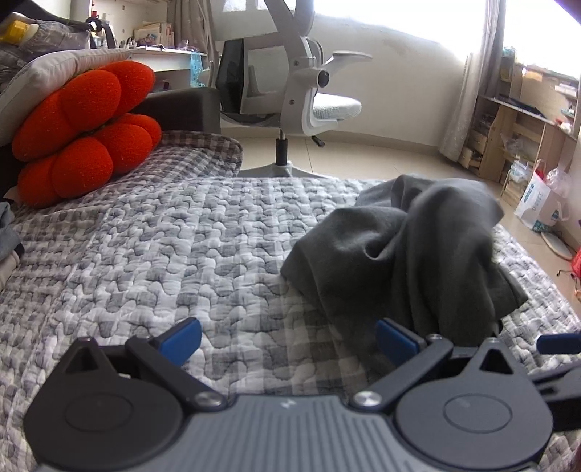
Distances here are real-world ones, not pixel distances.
* **Euclidean distance the point at (377, 118) to the point at (149, 289):** 2.31 m
* **sensor-to-point at (288, 82) distance:** 0.68 m
* **camera depth of the point at (324, 370):** 0.17 m
